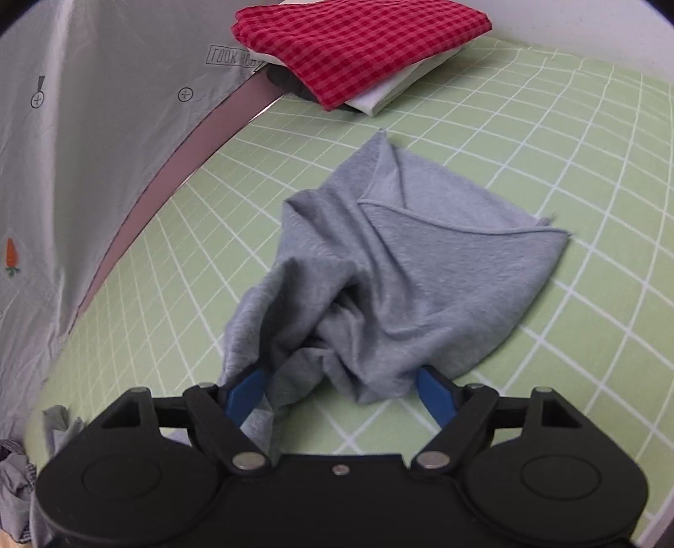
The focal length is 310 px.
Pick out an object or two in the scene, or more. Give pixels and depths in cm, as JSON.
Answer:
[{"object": "red checked folded cloth", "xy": [358, 47], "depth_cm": 23.9}]

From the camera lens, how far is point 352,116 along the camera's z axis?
328 mm

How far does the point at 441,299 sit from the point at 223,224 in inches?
10.09

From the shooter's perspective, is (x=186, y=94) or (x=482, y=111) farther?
(x=186, y=94)

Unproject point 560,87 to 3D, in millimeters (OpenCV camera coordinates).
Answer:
(231, -217, 222)

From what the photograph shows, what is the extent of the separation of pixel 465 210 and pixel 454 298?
66 millimetres

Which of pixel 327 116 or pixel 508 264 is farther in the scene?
pixel 327 116

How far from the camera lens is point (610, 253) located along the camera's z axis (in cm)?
14.0

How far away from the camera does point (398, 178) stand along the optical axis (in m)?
0.23

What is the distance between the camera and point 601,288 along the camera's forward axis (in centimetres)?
13.4

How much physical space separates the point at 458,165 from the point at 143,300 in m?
0.37

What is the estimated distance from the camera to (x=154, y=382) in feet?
0.83

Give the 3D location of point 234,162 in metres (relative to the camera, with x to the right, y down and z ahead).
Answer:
(-0.158, -0.185, 0.406)

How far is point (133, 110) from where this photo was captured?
355 mm

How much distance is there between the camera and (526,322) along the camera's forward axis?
149mm

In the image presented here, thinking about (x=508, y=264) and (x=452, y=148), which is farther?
(x=452, y=148)

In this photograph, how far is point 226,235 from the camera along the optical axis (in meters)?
0.31

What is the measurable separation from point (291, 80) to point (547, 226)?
42.7cm
